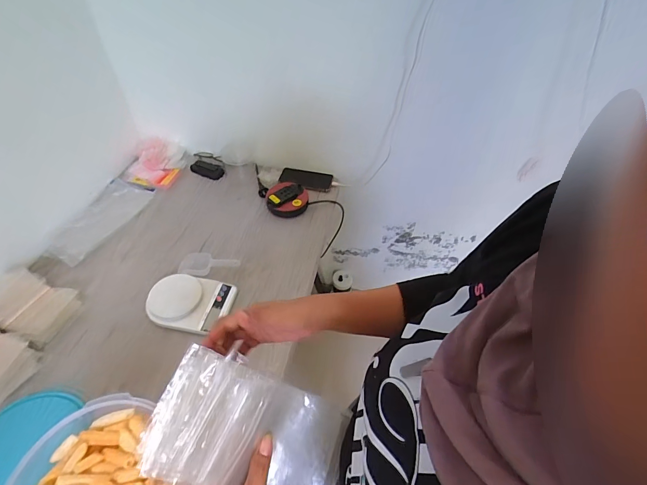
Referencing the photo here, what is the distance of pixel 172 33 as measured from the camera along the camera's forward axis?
0.689m

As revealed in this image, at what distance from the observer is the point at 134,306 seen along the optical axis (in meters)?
0.791

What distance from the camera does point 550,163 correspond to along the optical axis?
3.288 ft

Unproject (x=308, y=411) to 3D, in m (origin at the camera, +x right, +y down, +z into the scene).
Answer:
(-0.017, 0.194, 0.398)

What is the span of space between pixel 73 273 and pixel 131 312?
0.202 metres

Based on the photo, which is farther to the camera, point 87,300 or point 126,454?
point 87,300

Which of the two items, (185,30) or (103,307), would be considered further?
(103,307)

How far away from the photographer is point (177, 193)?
41.33 inches

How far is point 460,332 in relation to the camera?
0.847 ft

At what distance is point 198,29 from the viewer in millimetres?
653

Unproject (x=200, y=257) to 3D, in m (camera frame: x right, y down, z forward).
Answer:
(-0.307, 0.037, 0.863)

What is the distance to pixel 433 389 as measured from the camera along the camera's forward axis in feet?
0.821

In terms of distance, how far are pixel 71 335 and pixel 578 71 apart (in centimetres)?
127.0

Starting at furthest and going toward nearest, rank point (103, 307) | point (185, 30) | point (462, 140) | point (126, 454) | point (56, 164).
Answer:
point (56, 164) → point (462, 140) → point (103, 307) → point (185, 30) → point (126, 454)

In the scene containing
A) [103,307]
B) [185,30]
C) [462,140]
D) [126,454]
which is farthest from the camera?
[462,140]

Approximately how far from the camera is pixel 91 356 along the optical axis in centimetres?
69.9

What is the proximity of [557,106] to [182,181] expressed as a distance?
105.9cm

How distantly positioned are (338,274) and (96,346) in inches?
37.02

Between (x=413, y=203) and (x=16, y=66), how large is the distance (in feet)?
3.722

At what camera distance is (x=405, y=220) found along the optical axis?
49.01 inches

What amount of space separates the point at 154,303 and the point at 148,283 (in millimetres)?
119

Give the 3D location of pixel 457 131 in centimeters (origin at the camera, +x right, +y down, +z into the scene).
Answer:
(36.2, -30.2, 93.9)

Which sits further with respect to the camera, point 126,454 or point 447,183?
point 447,183
